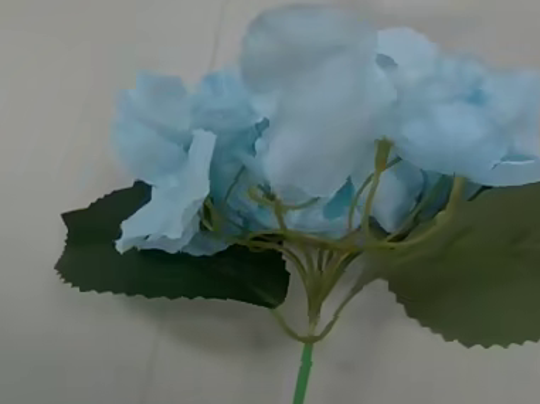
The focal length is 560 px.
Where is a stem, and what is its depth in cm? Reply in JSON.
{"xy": [305, 363], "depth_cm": 21.0}
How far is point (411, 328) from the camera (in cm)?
23.1
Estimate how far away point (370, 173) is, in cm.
17.1
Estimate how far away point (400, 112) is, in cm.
15.7
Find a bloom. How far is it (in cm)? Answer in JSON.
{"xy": [305, 111], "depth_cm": 14.7}
